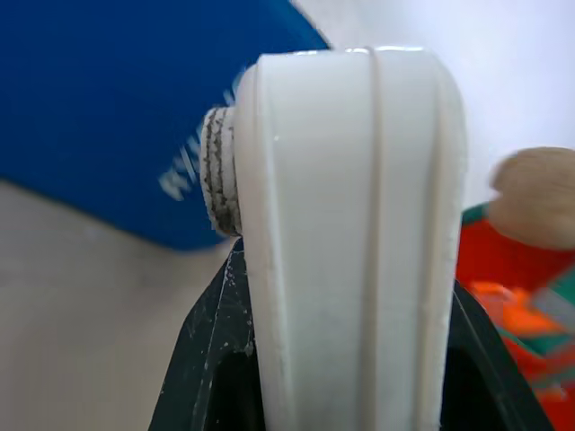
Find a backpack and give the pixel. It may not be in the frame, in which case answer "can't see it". can't see it
What's the depth of the white box at column 355, row 242 in this frame? Don't use digits. It may not be in the frame, in which case answer "can't see it". fifty-seven millimetres
